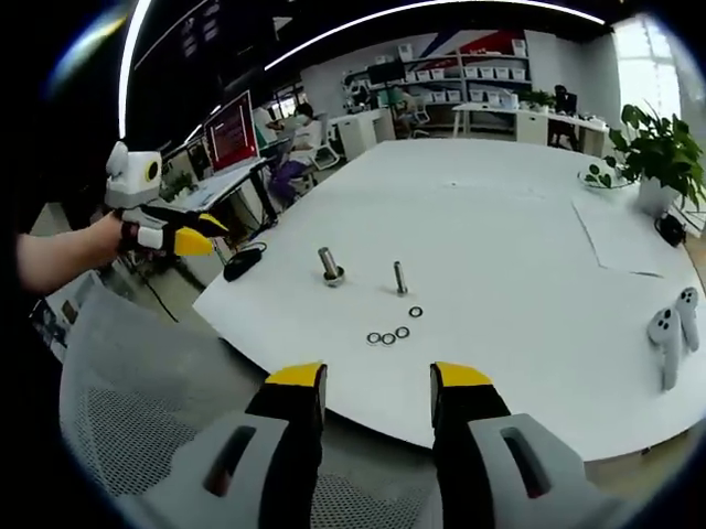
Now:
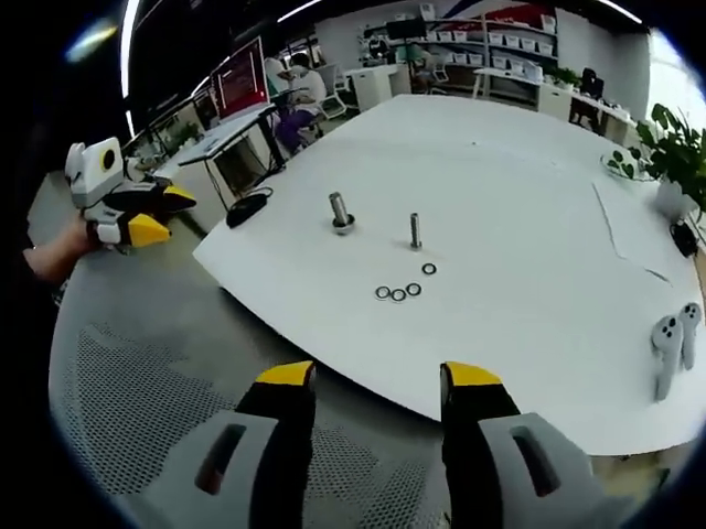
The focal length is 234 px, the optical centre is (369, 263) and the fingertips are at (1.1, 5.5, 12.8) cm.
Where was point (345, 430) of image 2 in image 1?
[347, 468]
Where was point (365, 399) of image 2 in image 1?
[365, 439]
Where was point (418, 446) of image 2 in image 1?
[418, 477]
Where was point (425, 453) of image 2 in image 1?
[425, 483]
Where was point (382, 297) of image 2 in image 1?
[373, 342]
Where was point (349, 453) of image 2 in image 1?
[351, 490]
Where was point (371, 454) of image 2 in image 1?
[372, 490]
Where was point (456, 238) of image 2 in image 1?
[439, 280]
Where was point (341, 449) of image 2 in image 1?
[343, 487]
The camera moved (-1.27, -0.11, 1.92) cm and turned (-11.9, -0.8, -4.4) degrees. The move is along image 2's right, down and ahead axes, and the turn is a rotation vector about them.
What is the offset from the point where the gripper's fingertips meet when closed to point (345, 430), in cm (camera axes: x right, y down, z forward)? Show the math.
Same point in image 1: (347, 468)
Lens distortion: too large to triangulate
Estimated depth ≈ 19.2 cm
Right of the camera ≈ -2.4 cm
Down from the camera ≈ 17.1 cm
From the fingertips = (right, down, depth) - fingertips = (-2.4, 17.1, 19.2) - (1.1, 5.5, 12.8) = (-3.5, 11.6, 6.4) cm
Is that point where the fingertips would close? no
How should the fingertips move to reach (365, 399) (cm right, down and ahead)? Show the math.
Same point in image 1: (365, 439)
Lens distortion: too large to triangulate
Estimated depth ≈ 21.6 cm
Right of the camera ≈ -0.4 cm
Down from the camera ≈ 14.4 cm
From the fingertips = (right, down, depth) - fingertips = (-0.4, 14.4, 21.6) - (1.1, 5.5, 12.8) = (-1.5, 8.9, 8.8) cm
Is that point where the fingertips would close? no
